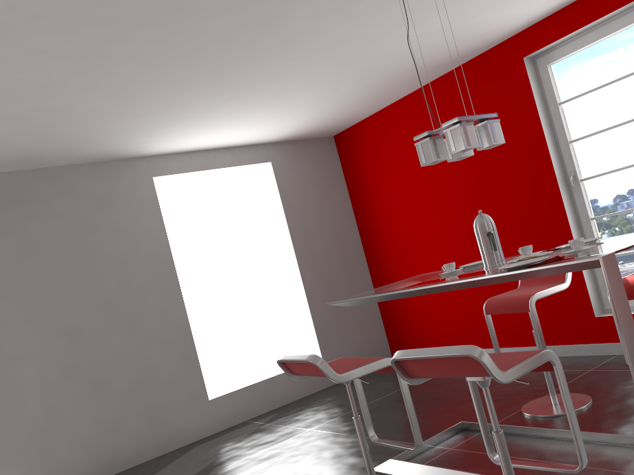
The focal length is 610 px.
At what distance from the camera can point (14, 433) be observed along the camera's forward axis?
4.57 meters

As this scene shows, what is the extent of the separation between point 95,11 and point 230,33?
0.83 metres

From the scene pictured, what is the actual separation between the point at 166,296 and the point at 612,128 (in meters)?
3.87

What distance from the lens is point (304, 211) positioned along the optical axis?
254 inches

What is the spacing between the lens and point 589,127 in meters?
4.63

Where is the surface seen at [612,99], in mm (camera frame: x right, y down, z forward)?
(2142, -1004, 4463)

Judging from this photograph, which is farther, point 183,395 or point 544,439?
point 183,395

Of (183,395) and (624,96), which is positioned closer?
(624,96)

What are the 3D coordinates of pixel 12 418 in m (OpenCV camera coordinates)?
(-2.32, 1.38, 4.57)

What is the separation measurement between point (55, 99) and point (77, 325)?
2071mm

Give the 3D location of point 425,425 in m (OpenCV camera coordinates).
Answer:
(0.73, 1.27, 4.10)

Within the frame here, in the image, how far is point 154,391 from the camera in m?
5.21

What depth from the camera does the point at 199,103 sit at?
14.6ft

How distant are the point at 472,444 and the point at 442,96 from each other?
3211 millimetres

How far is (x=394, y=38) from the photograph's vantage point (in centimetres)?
420

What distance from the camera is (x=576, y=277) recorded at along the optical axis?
4.80 meters

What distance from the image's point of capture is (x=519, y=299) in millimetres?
3676

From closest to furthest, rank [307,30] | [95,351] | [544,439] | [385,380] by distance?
[544,439]
[307,30]
[95,351]
[385,380]

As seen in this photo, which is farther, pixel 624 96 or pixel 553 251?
pixel 624 96

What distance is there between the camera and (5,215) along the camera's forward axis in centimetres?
482

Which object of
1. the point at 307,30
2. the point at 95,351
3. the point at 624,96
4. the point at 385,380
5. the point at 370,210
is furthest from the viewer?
the point at 370,210

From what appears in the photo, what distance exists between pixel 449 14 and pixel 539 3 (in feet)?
2.44

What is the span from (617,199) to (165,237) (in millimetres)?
3761
